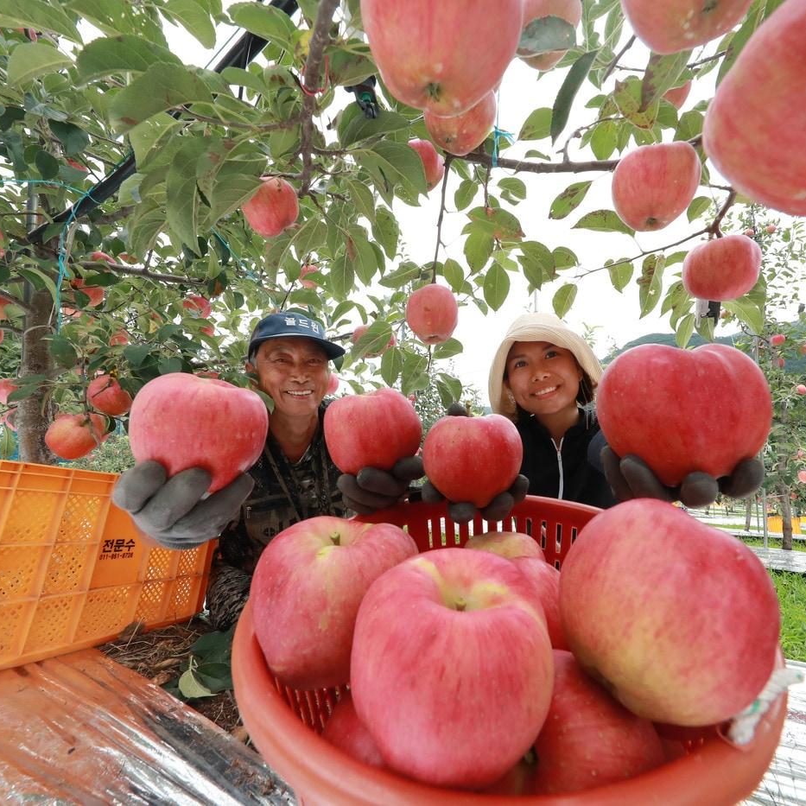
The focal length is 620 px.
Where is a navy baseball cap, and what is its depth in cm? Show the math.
Position in the image: (292, 329)
Endpoints: (254, 328), (346, 351)
Apparent size = sqrt((346 - 254)**2 + (351 - 328)**2) = 95 px
Physical size ~ 22.5 cm
Depth = focal length * physical size / apparent size = 620 * 22.5 / 95 = 146.8 cm
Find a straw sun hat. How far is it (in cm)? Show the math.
Position in the image: (538, 334)
Endpoints: (490, 379), (579, 335)
Apparent size = sqrt((579 - 490)**2 + (379 - 335)**2) = 99 px
Physical size ~ 19.6 cm
Depth = focal length * physical size / apparent size = 620 * 19.6 / 99 = 122.7 cm
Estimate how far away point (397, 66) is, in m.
0.460
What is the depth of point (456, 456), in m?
0.809
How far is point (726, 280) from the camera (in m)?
0.888
